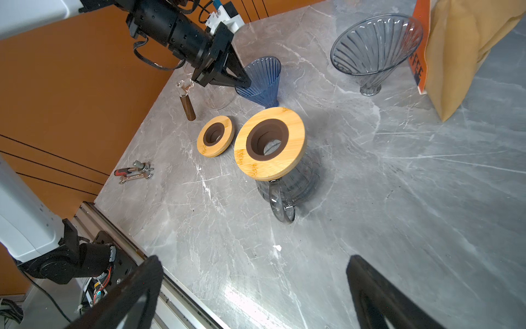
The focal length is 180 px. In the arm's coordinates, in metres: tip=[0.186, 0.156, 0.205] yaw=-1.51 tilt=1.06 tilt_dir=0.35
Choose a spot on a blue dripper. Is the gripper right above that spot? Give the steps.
Blue dripper: pixel (260, 80)
Spot straight below the gripper: (321, 268)
Offset right in the picture ≈ -0.056 m
Offset up in the picture ≈ 0.325 m
Picture right, in the arm's axes = (cos(yaw), sin(yaw)) = (cos(-1.51), sin(-1.51)) = (0.061, -0.998)
Picture up, in the arm's axes = (-sin(yaw), cos(yaw)) = (0.998, 0.061)
Move = offset right × picture right + offset up × picture up = -0.056 × (0.061, -0.998) + 0.325 × (0.998, 0.061) = (0.321, 0.076) m
Target = tip + move = (0.186, 0.156) + (0.321, 0.076) = (0.507, 0.232) m
Length of the move = √(0.321² + 0.076²) = 0.330 m
Lined up (within 0.02 m)? 0.330 ≥ 0.02, so no
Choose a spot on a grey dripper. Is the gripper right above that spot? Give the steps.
Grey dripper: pixel (376, 48)
Spot straight below the gripper: (321, 268)
Offset right in the picture ≈ 0.146 m
Offset up in the picture ≈ 0.288 m
Picture right, in the arm's axes = (cos(yaw), sin(yaw)) = (cos(-1.51), sin(-1.51)) = (0.061, -0.998)
Picture up, in the arm's axes = (-sin(yaw), cos(yaw)) = (0.998, 0.061)
Move = offset right × picture right + offset up × picture up = 0.146 × (0.061, -0.998) + 0.288 × (0.998, 0.061) = (0.296, -0.128) m
Target = tip + move = (0.186, 0.156) + (0.296, -0.128) = (0.482, 0.028) m
Length of the move = √(0.296² + (-0.128)²) = 0.322 m
Lined up (within 0.02 m)? 0.322 ≥ 0.02, so no
